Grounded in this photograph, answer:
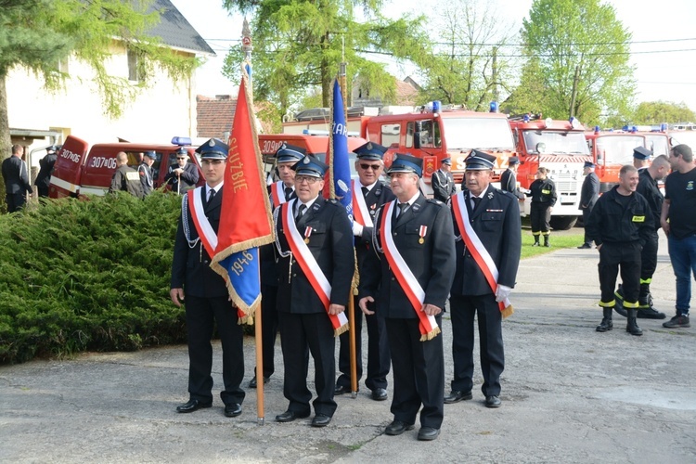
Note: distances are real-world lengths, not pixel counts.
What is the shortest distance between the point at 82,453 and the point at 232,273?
1569mm

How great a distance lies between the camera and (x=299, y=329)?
20.5 ft

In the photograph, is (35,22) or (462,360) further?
(35,22)

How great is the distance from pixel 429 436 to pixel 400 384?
0.42 metres

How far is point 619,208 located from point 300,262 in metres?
4.46

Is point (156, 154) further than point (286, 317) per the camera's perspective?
Yes

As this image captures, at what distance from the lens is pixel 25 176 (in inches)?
712

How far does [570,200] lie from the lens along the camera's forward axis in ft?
73.7

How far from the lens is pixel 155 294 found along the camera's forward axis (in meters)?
8.30

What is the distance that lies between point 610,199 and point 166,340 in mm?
4892

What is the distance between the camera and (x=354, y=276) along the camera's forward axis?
645 centimetres

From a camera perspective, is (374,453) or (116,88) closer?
(374,453)

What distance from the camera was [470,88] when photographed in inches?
1714

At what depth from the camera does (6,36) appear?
15.5 metres

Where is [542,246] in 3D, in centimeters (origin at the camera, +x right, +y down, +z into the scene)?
(413, 31, 1836)

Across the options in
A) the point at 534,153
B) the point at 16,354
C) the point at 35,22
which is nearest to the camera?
the point at 16,354

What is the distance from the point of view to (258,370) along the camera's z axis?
6215 millimetres

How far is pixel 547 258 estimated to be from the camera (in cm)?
1625

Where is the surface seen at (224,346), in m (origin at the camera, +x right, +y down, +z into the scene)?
(-0.93, 0.86, 6.47)

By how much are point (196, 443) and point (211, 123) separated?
152 feet

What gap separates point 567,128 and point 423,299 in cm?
1844

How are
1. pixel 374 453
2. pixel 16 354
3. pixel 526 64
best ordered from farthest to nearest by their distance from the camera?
1. pixel 526 64
2. pixel 16 354
3. pixel 374 453

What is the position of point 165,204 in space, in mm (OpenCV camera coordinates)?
(-1904, -286, 9023)
